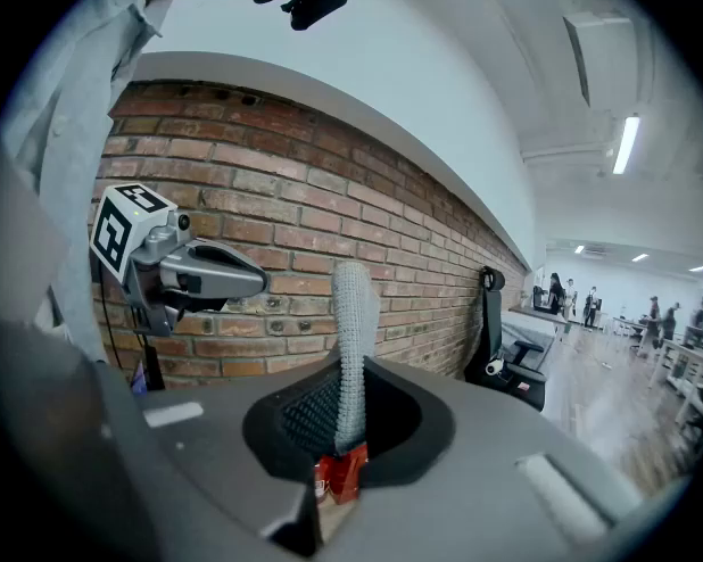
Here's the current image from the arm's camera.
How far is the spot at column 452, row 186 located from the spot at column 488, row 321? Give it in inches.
32.4 in.
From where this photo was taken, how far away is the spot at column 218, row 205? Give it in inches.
12.7 in.
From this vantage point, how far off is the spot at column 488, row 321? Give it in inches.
34.6 in.
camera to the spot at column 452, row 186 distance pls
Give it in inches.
24.5 in.
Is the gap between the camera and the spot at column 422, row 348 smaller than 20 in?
No.
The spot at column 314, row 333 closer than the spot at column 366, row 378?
No.
